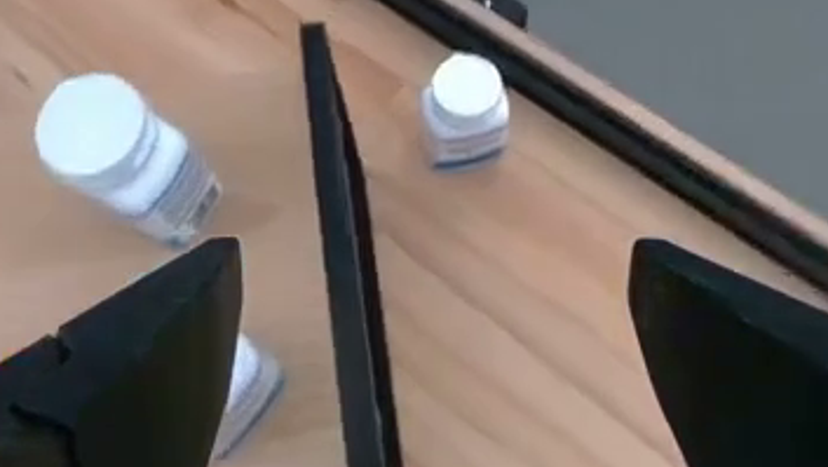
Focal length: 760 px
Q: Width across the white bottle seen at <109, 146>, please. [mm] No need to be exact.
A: Approximately 36 mm.
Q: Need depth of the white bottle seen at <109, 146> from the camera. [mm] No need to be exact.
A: Approximately 261 mm.
